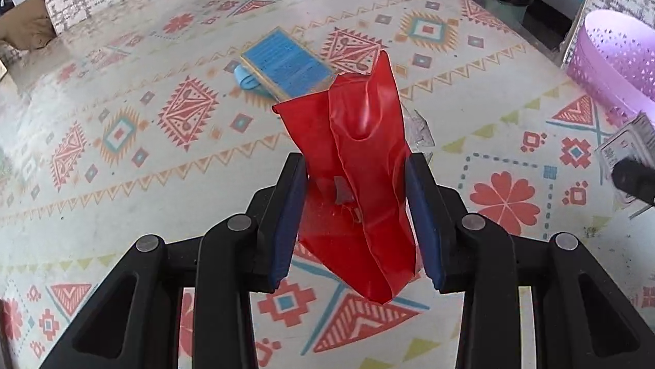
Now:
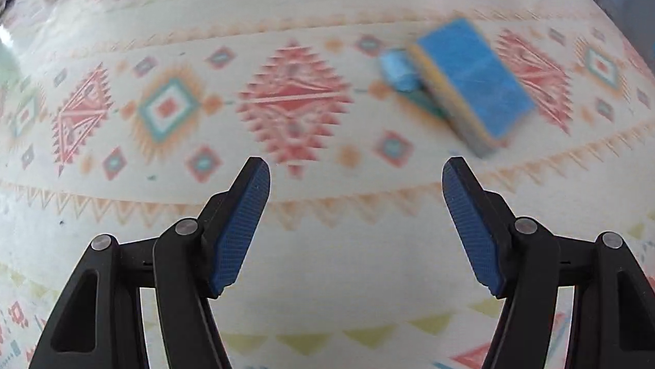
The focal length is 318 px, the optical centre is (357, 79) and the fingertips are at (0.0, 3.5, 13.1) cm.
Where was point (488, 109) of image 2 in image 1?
[291, 83]
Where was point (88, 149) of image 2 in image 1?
[75, 171]
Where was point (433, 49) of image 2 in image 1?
[254, 57]
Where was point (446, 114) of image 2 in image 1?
[271, 95]
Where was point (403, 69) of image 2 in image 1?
[245, 75]
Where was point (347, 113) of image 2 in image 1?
[215, 110]
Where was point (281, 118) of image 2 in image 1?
[180, 122]
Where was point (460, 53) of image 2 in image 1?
[274, 54]
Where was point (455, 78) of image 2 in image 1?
[268, 70]
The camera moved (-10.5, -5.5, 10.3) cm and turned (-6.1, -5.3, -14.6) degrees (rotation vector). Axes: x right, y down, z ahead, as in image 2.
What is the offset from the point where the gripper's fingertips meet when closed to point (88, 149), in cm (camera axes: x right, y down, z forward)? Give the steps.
In image 1: (75, 171)
Lens distortion: too large to triangulate
Estimated depth ≈ 16.4 cm
Right of the camera ≈ -19.4 cm
Down from the camera ≈ 5.1 cm
Offset = (right, down, depth) − fingertips = (-19.4, 5.1, 16.4) − (0.0, 3.5, 13.1) = (-19.4, 1.6, 3.3) cm
Between the fingers? no
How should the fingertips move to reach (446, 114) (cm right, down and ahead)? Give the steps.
In image 1: (271, 95)
Lens distortion: small
With the camera's turn undone = (271, 95) rotated by (6.1, 5.3, 14.6) degrees = (304, 43)
Shift in x = 304 − 446 = -142 px
Pixels from centre = 304 − 357 = -53 px
Depth = (focal length × move right − pixels from centre × move ahead) ÷ shift = (318 × (-10.5) − (-53) × 10.3) ÷ (-142) = (-3339 − (-545.9)) ÷ (-142) = -2793.1 ÷ (-142) = 19.7 cm
Right of the camera ≈ 5.7 cm
Down from the camera ≈ 2.2 cm
Offset = (right, down, depth) − fingertips = (5.7, 2.2, 19.7) − (0.0, 3.5, 13.1) = (5.7, -1.3, 6.6) cm
Between the fingers? no
